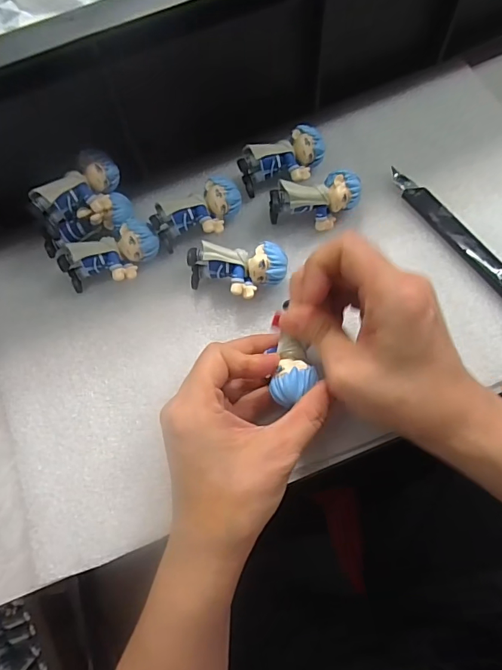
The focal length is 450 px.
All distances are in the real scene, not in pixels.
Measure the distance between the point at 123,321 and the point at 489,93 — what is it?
32.5 cm

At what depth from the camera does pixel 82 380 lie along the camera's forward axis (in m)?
0.285

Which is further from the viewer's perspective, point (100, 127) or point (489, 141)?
point (489, 141)

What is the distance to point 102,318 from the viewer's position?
0.982ft

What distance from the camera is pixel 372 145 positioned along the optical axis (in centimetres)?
33.6

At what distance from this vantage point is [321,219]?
0.304 metres

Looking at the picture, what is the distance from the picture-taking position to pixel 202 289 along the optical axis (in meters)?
0.303

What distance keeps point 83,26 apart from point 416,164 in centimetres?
23.1

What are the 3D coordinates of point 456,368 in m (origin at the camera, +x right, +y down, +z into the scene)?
(0.098, 0.016, 0.214)

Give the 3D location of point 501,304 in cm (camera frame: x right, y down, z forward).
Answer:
(16.3, -2.0, 29.0)

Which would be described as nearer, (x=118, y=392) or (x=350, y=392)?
(x=350, y=392)

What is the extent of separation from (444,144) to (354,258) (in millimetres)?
190

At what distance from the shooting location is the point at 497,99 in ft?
1.122

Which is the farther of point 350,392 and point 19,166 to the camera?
point 19,166

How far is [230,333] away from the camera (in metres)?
0.294

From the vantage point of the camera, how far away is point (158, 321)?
0.975 feet

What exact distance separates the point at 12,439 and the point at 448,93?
1.298 feet

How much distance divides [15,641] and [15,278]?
2.408 feet

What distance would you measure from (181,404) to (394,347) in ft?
0.337

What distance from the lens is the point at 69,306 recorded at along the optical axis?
0.987ft

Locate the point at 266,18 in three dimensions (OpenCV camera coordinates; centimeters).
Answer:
(1.0, -20.6, 29.2)

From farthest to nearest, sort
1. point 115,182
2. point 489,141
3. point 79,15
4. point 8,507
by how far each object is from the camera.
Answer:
1. point 489,141
2. point 115,182
3. point 8,507
4. point 79,15

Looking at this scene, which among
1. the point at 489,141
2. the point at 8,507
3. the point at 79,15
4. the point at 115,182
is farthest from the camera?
the point at 489,141
